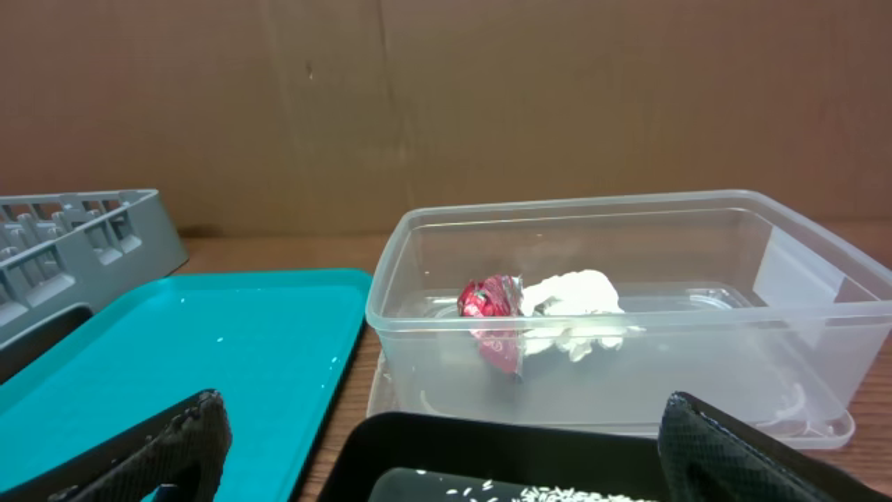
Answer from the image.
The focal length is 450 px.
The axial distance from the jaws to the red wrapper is 27.1 cm.
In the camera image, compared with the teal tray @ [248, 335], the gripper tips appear lower.
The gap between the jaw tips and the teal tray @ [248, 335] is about 40.2 cm.
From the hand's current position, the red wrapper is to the right.
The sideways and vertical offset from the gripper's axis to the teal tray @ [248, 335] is 19.3 cm to the left and 19.1 cm down.
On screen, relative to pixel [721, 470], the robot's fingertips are higher.
